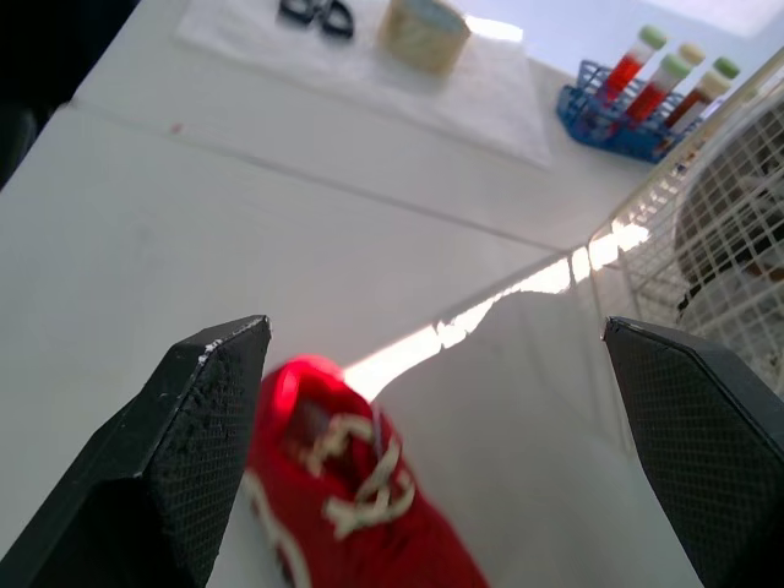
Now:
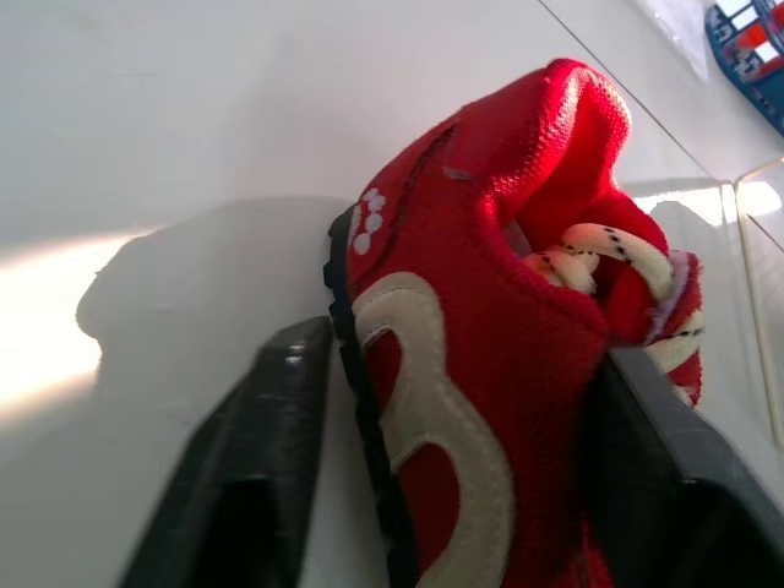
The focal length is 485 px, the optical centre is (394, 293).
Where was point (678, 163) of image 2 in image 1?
[519, 257]
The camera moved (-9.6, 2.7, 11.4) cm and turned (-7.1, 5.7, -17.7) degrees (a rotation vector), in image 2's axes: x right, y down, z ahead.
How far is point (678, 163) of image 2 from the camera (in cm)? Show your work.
In image 1: (519, 257)
Lens distortion: small
Without the rotation = (519, 257) rotated by (7.1, -5.7, 17.7) degrees = (485, 230)
Parallax in x = 485 - 678 = -193 px
Pixels from centre = 485 - 394 = 91 px
Depth = (focal length * move right - pixels from centre * move ahead) / parallax = (485 * (-9.6) - 91 * 11.4) / (-193) = (-4656 - 1037.4) / (-193) = -5693.4 / (-193) = 29.5 cm
